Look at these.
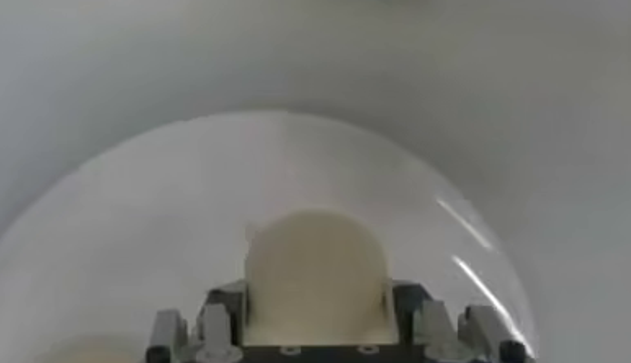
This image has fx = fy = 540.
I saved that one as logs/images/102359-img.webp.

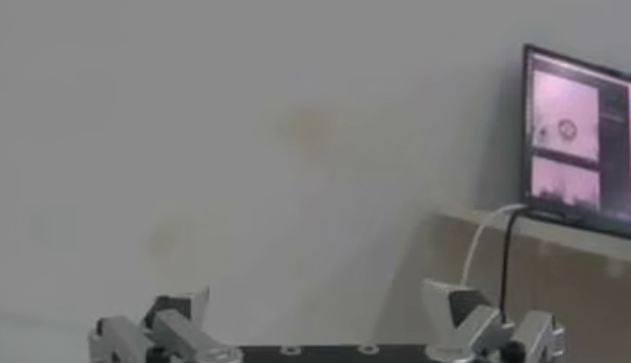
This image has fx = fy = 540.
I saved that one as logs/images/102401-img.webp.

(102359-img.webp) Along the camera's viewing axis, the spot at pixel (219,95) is 11.3in out.
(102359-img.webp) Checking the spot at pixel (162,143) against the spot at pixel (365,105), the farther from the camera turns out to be the spot at pixel (365,105).
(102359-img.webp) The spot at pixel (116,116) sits 10.9in from the camera.
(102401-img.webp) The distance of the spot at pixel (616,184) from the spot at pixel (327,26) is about 17.6in.
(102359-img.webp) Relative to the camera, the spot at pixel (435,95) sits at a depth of 12.3in.
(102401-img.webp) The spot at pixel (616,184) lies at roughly 29.5in from the camera.
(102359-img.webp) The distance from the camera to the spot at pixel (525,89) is 12.8in.
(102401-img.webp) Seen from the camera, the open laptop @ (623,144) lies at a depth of 30.3in.
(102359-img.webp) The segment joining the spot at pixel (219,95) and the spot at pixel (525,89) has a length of 7.1in.
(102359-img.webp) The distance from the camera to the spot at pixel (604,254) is 13.5in.
